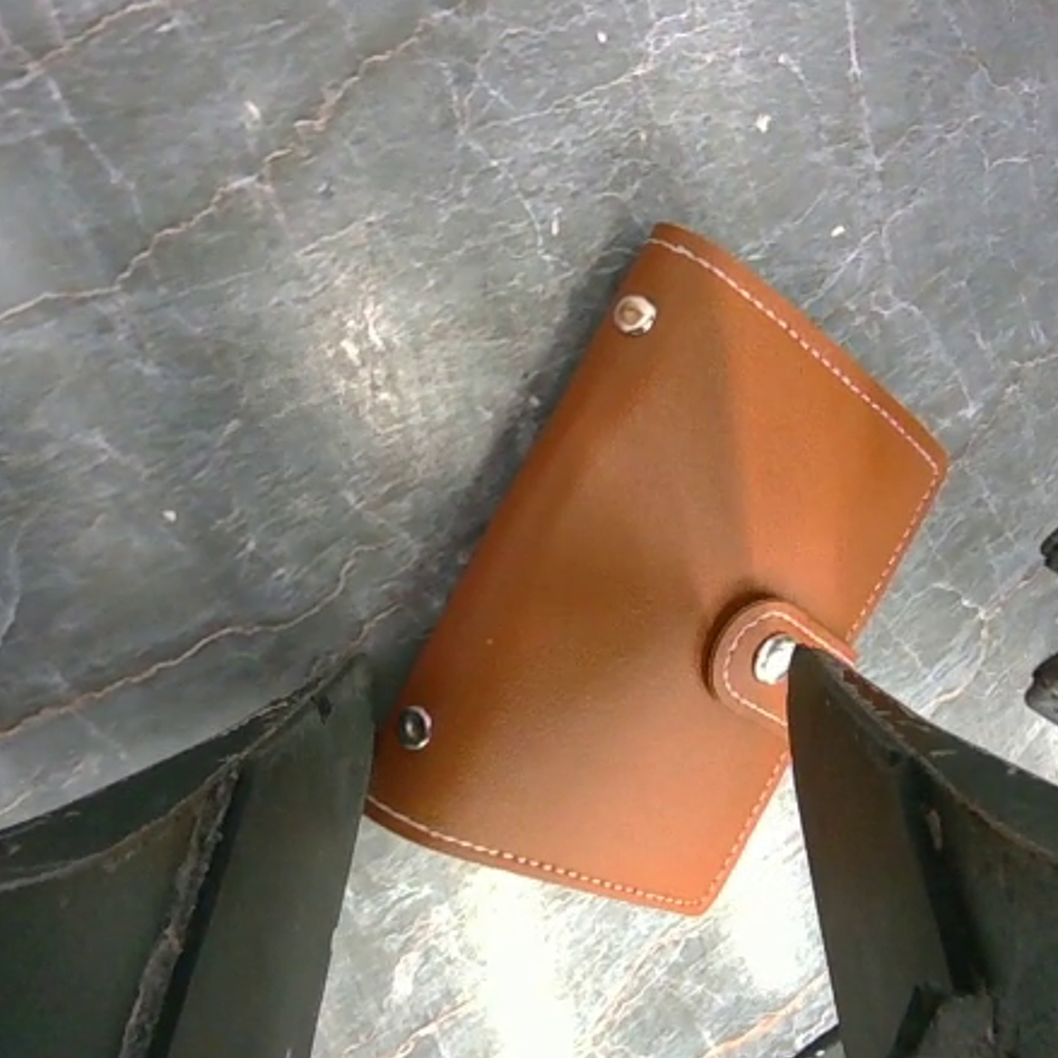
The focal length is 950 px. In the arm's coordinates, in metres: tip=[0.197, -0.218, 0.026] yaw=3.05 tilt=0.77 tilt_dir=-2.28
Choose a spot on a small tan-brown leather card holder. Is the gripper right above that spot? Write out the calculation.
Small tan-brown leather card holder: at (721, 497)
Where the gripper would land: (564, 671)
Gap right in the image ≈ 0.029 m
Gap up in the image ≈ 0.026 m
Image right, in the arm's axes = (cos(yaw), sin(yaw)) = (cos(3.05), sin(3.05)) = (-0.996, 0.091)
Image up, in the arm's axes = (-sin(yaw), cos(yaw)) = (-0.091, -0.996)
Move = gap right · image right + gap up · image up = 0.029 · (-0.996, 0.091) + 0.026 · (-0.091, -0.996) = (-0.031, -0.023) m
Goal = tip + move = (0.197, -0.218) + (-0.031, -0.023) = (0.166, -0.241) m
Length of the move = √((-0.031)² + (-0.023)²) = 0.039 m
Lined up (within 0.02 m)? 0.039 ≥ 0.02, so no
